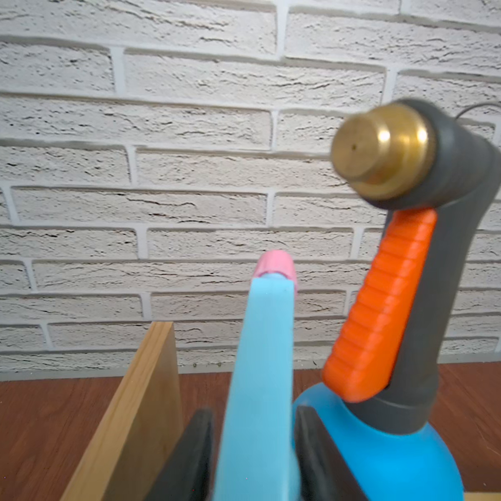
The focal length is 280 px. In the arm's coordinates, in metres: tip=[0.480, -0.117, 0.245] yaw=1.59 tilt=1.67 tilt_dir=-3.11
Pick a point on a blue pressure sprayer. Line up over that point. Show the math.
Blue pressure sprayer: pixel (355, 444)
Where the gripper would land: (256, 417)
Error right in the image ≈ 0.044 m
Error up in the image ≈ 0.014 m (measured in the arm's xy plane; from this camera angle, the point appears below the landing spot)
Image right, in the arm's axes = (cos(yaw), sin(yaw)) = (cos(1.59), sin(1.59)) = (-0.019, 1.000)
Image up, in the arm's axes = (-sin(yaw), cos(yaw)) = (-1.000, -0.019)
Move = error right × image right + error up × image up = 0.044 × (-0.019, 1.000) + 0.014 × (-1.000, -0.019) = (-0.015, 0.044) m
Target = tip + move = (0.480, -0.117) + (-0.015, 0.044) = (0.465, -0.073) m
Distance to move = √((-0.015)² + 0.044²) = 0.046 m
Lined up already (within 0.02 m)? 0.046 ≥ 0.02, so no
